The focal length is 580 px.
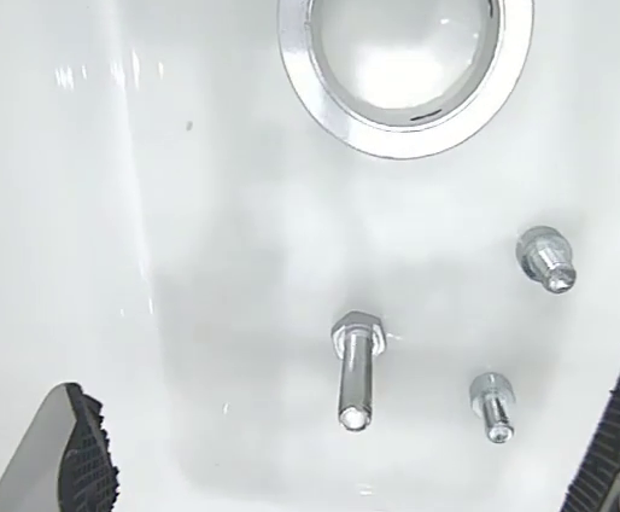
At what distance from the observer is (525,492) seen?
17.3 cm

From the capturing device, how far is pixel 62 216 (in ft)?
0.516

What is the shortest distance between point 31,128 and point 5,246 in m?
0.034

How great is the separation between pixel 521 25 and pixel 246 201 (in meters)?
0.073

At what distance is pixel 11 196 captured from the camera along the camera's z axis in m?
0.157

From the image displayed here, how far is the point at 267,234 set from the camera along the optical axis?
0.498ft

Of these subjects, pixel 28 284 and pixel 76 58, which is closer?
pixel 76 58

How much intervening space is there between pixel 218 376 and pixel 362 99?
0.087 m

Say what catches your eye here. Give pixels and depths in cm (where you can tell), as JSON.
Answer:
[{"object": "short bolt", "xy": [490, 405], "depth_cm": 15.1}, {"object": "thick metal ring", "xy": [405, 17]}]

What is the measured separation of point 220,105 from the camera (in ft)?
0.465

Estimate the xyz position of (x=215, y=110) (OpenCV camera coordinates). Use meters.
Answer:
(-0.023, -0.033, 0.142)

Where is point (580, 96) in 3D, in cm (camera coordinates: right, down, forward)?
(5.9, -3.6, 12.9)

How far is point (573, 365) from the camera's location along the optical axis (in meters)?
0.154

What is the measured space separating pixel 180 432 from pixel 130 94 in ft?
0.321

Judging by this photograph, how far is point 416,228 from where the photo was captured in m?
0.146

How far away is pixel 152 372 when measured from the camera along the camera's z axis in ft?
0.565

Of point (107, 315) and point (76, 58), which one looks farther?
point (107, 315)
